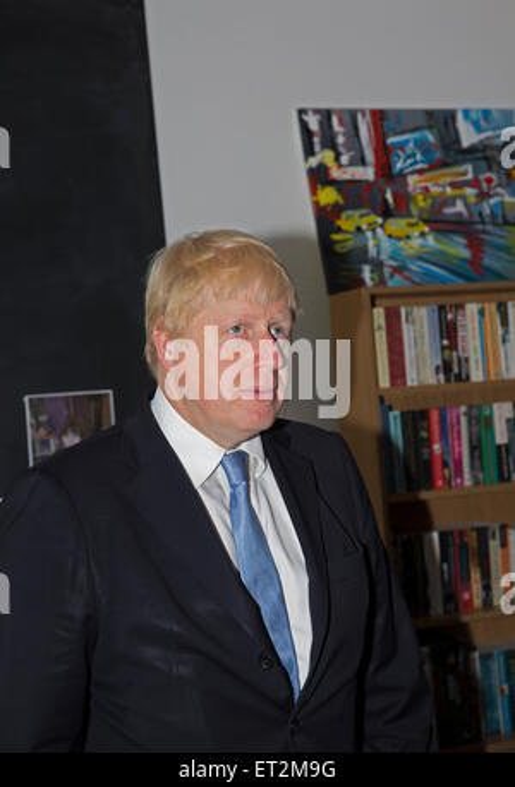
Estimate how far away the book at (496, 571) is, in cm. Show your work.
Opposite edges: (493, 527), (498, 605)
Physical size ≈ 25.1 cm
Size in the image = sqrt((498 - 493)^2 + (605 - 527)^2) = 78 px
Focal length ≈ 1000 px
Distance = focal length * physical size / size in the image = 1000 * 25.1 / 78 = 321.8 cm
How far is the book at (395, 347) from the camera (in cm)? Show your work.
Opposite edges: (392, 306), (398, 387)
Physical size ≈ 24.8 cm
Size in the image = sqrt((398 - 392)^2 + (387 - 306)^2) = 81 px
Distance = focal length * physical size / size in the image = 1000 * 24.8 / 81 = 306.2 cm
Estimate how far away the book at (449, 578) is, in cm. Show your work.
Opposite edges: (445, 531), (450, 614)
Physical size ≈ 26.0 cm
Size in the image = sqrt((450 - 445)^2 + (614 - 531)^2) = 83 px
Distance = focal length * physical size / size in the image = 1000 * 26.0 / 83 = 313.3 cm
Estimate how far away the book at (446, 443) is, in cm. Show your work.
Opposite edges: (444, 408), (448, 487)
Physical size ≈ 25.1 cm
Size in the image = sqrt((448 - 444)^2 + (487 - 408)^2) = 79 px
Distance = focal length * physical size / size in the image = 1000 * 25.1 / 79 = 317.7 cm
